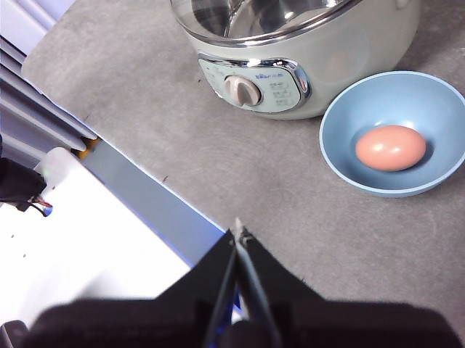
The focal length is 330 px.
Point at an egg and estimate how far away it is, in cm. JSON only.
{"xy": [388, 148], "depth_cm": 29.6}
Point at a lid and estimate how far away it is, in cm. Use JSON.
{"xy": [219, 22], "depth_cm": 39.4}
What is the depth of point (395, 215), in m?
0.303
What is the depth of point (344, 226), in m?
0.316
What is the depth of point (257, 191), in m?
0.368
